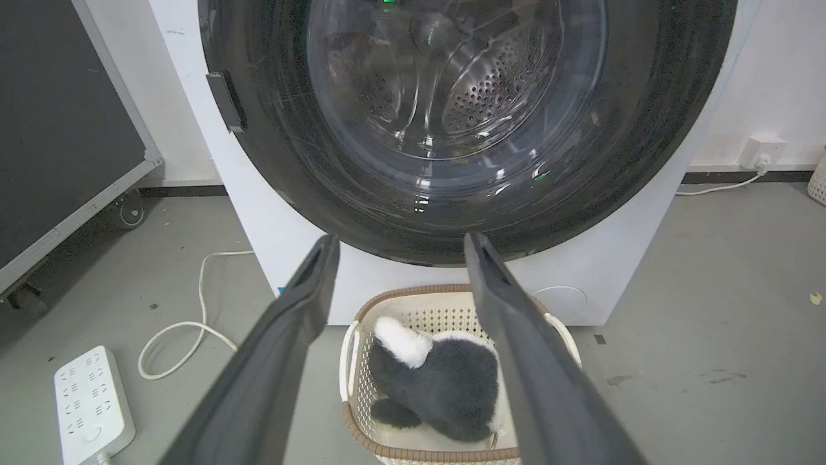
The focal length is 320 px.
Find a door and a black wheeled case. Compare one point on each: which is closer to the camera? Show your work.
Door: at (290, 168), depth ~ 37.3 cm
Black wheeled case: at (65, 130), depth ~ 75.1 cm
Comparison: 37.3 < 75.1
Closer: door
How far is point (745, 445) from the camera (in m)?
0.43
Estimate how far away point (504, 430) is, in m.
0.42
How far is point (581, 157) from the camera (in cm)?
34.4
